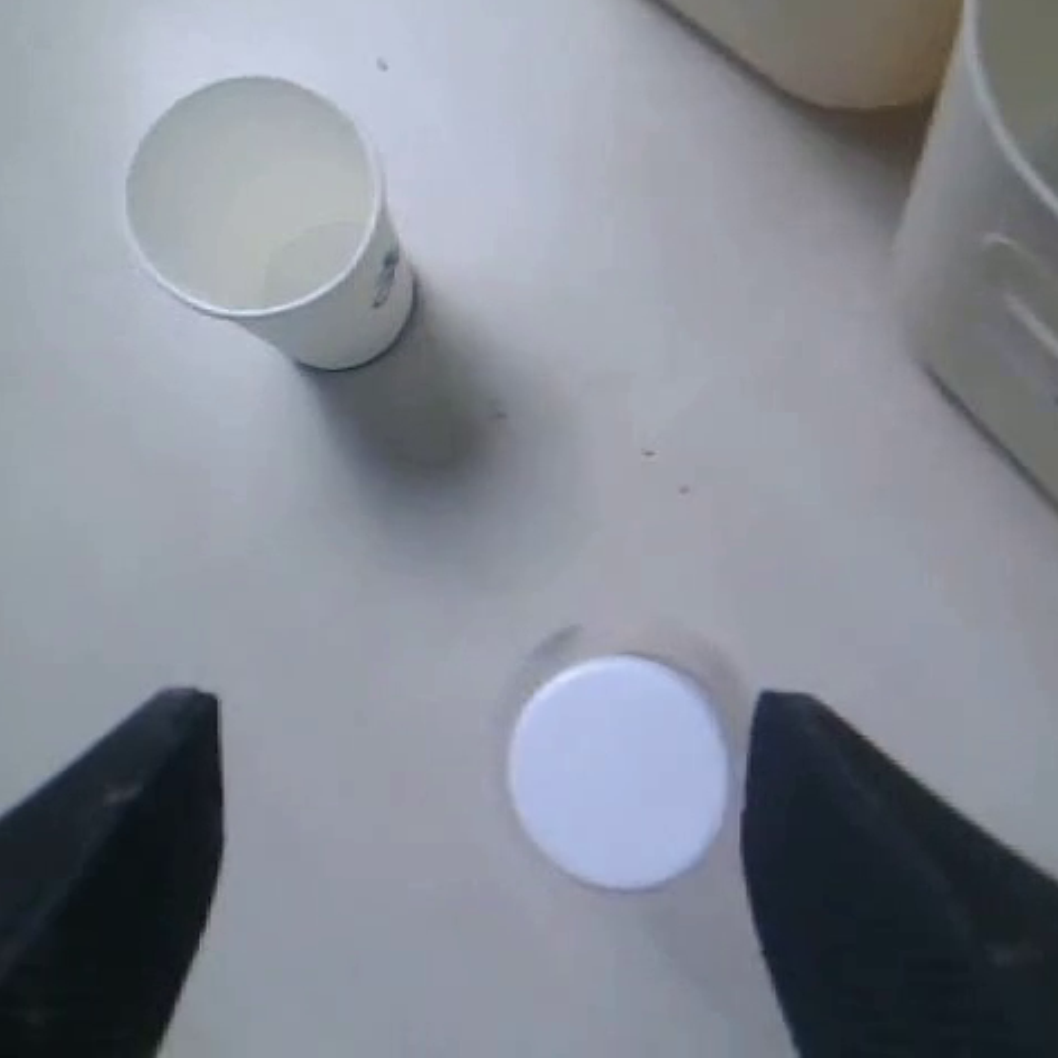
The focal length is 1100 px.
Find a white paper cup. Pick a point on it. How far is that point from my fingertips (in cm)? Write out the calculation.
Where the fingertips would meet: pixel (489, 766), depth ≈ 12.0 cm
White paper cup: pixel (261, 223), depth ≈ 36.8 cm
Ahead = object depth - fingertip depth = 36.8 - 12.0 = 24.8 cm
Right of the fingertips ≈ -7.7 cm
Down from the fingertips ≈ -11.5 cm
Distance = sqrt(ahead^2 + right^2 + down^2) = sqrt(24.8^2 + (-7.7)^2 + (-11.5)^2) = 28.4 cm
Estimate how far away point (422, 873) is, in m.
0.344
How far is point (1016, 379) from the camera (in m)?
0.286
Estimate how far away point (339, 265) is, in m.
0.384
